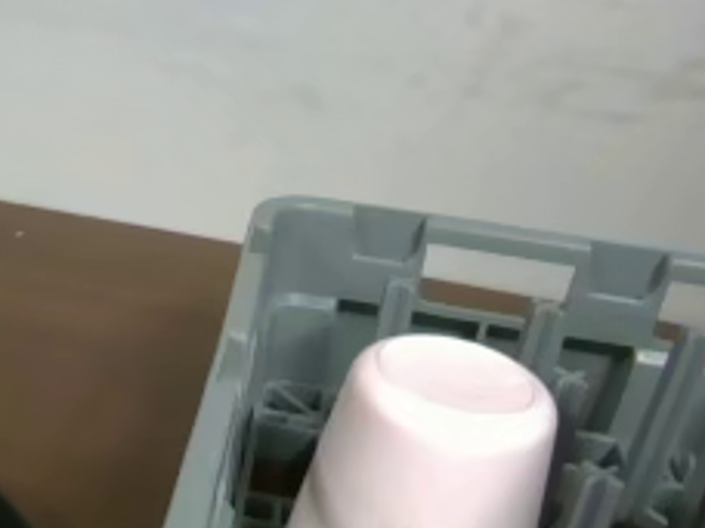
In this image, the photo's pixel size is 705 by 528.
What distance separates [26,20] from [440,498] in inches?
17.26

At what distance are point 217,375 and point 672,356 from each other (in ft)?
0.725

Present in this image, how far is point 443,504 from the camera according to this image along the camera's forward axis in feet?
0.903

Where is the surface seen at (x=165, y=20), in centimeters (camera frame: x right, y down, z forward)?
(-11.0, -14.3, 58.7)

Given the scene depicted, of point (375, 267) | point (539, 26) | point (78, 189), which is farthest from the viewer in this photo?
point (78, 189)

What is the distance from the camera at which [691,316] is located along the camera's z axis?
0.516 metres

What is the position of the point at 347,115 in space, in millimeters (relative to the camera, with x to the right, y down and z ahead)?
(-6, -86, 605)

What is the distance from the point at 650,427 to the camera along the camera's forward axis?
0.437 metres

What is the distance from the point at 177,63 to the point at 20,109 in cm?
10.7

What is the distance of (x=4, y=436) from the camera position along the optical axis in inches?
16.02

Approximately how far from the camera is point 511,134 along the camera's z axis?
1.988 feet

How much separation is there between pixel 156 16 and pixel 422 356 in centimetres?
36.0

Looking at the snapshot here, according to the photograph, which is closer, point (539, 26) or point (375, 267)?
point (375, 267)

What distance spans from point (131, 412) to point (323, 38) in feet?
0.836

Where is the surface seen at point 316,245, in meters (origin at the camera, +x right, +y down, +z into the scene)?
(-0.017, -0.008, 0.434)

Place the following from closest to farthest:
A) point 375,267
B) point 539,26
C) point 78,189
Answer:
point 375,267
point 539,26
point 78,189

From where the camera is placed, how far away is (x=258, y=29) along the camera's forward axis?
0.588m

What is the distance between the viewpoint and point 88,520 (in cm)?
37.1

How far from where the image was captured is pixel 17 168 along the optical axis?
2.057ft

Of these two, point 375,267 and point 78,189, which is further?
point 78,189

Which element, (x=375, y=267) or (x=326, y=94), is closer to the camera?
(x=375, y=267)

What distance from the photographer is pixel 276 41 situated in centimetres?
59.0

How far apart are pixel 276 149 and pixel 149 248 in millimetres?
96
